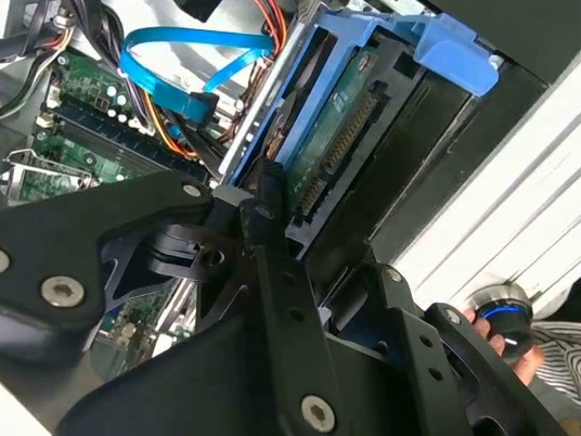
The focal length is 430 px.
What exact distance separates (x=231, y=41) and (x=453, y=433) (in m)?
0.21

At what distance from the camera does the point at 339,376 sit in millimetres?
81

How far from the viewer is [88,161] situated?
14.73 inches

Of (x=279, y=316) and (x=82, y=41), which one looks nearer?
(x=279, y=316)

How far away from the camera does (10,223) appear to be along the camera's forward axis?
0.07m

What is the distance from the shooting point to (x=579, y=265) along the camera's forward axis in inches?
17.64

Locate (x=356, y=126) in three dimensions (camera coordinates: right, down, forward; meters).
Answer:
(0.017, -0.024, 0.116)

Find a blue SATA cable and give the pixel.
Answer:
(191, 36)

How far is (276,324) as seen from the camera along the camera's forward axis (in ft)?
0.25

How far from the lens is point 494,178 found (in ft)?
1.32

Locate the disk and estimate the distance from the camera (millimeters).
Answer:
(347, 111), 118 millimeters

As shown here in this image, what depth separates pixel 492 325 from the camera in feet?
1.46

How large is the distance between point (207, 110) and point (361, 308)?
0.10 m

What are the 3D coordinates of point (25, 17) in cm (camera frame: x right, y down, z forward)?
(-16.8, -12.7, 26.6)

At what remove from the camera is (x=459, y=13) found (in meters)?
0.17

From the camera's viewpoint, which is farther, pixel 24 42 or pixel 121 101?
pixel 121 101

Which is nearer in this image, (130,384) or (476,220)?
(130,384)

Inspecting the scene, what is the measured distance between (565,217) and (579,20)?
0.984 feet

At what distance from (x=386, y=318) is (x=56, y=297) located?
0.07m
